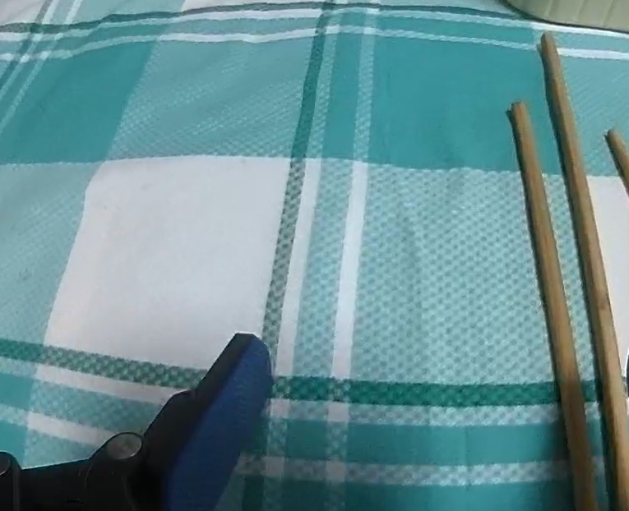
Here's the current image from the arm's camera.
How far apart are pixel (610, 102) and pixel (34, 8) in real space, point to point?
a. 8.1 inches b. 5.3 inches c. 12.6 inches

c

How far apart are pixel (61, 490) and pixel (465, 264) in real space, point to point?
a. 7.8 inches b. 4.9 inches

b

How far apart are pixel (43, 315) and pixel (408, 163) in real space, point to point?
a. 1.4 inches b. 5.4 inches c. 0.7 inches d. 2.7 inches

b

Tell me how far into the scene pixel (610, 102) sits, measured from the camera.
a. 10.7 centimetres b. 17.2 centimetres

b

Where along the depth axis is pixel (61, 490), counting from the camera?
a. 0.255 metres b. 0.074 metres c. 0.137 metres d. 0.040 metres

b

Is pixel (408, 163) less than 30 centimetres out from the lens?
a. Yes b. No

a

